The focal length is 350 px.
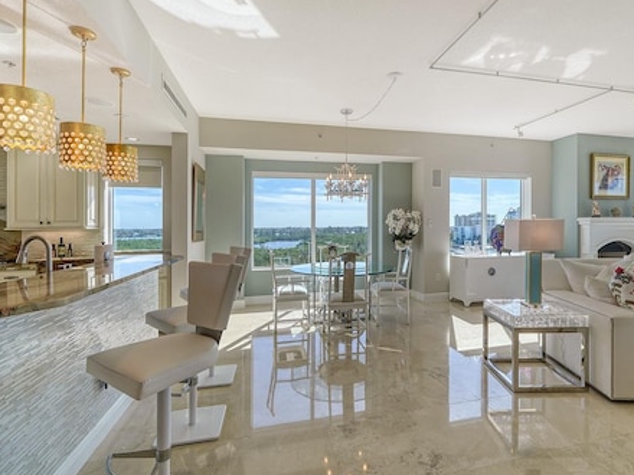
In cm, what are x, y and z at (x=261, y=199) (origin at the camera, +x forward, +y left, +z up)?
(597, 87, 64)

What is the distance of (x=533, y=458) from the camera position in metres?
1.85

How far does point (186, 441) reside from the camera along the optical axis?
88.5 inches

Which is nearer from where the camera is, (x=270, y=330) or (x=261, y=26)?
(x=261, y=26)

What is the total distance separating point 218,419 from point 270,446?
48 cm

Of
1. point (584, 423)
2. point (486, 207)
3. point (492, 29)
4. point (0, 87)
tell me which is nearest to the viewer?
point (0, 87)

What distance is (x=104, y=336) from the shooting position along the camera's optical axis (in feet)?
8.31

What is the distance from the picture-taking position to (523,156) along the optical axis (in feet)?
18.9

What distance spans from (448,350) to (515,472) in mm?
1782

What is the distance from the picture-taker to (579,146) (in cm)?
520

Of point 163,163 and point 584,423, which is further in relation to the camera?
point 163,163

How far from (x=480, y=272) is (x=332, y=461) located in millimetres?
4186

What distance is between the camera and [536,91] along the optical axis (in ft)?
11.9

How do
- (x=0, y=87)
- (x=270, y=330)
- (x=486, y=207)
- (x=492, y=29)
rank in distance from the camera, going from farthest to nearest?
(x=486, y=207), (x=270, y=330), (x=492, y=29), (x=0, y=87)

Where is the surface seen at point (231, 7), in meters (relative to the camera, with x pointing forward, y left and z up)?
(2.46, 0.57, 1.58)

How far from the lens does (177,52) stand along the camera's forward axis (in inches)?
124

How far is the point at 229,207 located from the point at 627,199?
665cm

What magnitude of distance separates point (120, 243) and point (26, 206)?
1.04 meters

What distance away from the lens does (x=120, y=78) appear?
2.66m

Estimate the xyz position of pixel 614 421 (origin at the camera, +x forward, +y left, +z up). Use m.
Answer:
(2.12, -2.00, -1.24)

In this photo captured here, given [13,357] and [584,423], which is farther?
[584,423]

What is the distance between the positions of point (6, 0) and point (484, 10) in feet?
8.74

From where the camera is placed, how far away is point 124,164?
8.73ft
